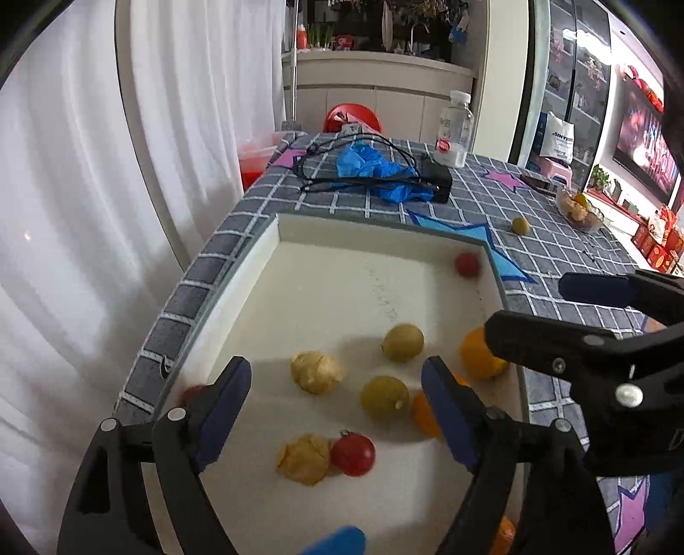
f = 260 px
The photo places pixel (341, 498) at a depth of 4 in.
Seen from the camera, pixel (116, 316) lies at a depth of 16 in.
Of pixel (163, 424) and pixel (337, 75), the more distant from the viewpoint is pixel (337, 75).
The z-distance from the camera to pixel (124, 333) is 17 in.
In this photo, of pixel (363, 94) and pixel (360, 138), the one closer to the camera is pixel (360, 138).
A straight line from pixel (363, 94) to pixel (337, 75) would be 7 in long.
